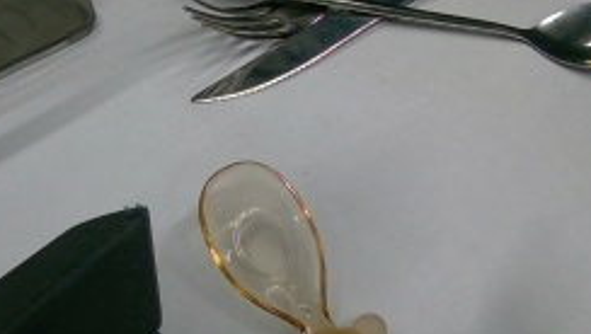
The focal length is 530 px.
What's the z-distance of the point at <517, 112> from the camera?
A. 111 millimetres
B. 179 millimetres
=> B.
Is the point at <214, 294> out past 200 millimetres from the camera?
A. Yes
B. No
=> B.
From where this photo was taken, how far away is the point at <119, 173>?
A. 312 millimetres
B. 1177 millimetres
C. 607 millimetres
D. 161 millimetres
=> D.
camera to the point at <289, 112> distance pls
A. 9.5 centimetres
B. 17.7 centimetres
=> B.
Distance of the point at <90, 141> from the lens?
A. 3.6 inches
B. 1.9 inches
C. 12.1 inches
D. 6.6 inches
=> D.
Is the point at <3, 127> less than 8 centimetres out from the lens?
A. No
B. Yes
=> A.
